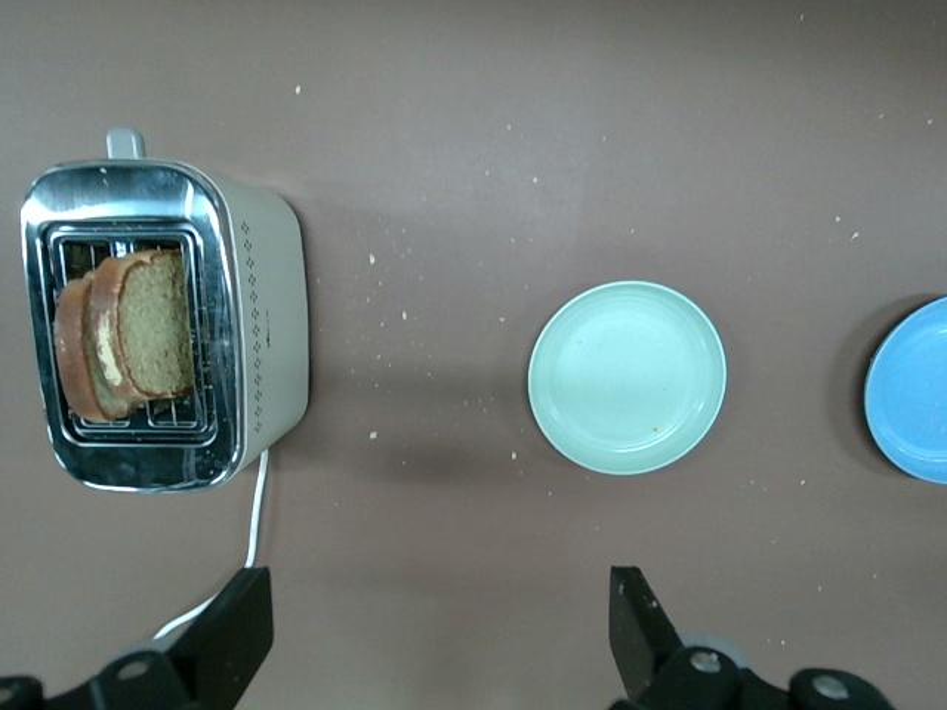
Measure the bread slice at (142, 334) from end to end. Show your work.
True size ≈ 10.1 cm
Endpoints: (133, 253), (149, 397)
Size in the image = √((149 − 133)² + (397 − 253)²) = 145 px
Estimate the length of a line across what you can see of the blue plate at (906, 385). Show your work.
True size ≈ 15.8 cm
Endpoints: (905, 318), (905, 471)
Size in the image = 471 − 318 = 153 px
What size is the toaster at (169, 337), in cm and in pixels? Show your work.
True size ≈ 24.4 cm
Endpoints: (154, 160), (183, 490)
Size in the image = √((183 − 154)² + (490 − 160)²) = 331 px
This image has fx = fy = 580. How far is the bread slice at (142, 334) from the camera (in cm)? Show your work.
Depth = focal length × true size / size in the image = 580 × 10.1 / 145 = 40.4 cm
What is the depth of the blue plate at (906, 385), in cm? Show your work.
Depth = focal length × true size / size in the image = 580 × 15.8 / 153 = 59.9 cm
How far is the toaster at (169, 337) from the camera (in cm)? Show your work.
Depth = focal length × true size / size in the image = 580 × 24.4 / 331 = 42.8 cm
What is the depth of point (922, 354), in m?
0.580
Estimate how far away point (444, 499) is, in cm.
62.6
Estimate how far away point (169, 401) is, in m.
0.439
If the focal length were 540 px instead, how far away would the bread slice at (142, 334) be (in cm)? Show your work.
Depth = focal length × true size / size in the image = 540 × 10.1 / 145 = 37.6 cm
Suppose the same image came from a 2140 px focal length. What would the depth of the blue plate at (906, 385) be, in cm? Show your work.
Depth = focal length × true size / size in the image = 2140 × 15.8 / 153 = 221.0 cm
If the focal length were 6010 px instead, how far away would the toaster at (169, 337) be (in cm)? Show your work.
Depth = focal length × true size / size in the image = 6010 × 24.4 / 331 = 443.0 cm
